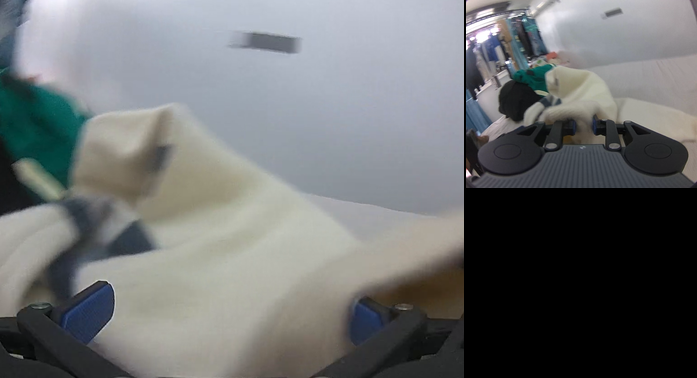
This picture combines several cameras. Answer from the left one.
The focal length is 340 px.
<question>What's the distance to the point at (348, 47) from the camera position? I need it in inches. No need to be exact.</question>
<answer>64 inches</answer>
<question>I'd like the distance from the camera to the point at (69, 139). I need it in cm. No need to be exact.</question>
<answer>41 centimetres</answer>
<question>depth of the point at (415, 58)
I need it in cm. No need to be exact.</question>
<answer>158 centimetres</answer>
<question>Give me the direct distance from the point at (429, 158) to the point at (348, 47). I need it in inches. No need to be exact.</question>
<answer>30 inches</answer>
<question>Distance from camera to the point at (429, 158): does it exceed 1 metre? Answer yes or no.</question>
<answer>yes</answer>
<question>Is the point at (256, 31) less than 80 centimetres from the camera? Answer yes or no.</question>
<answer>no</answer>
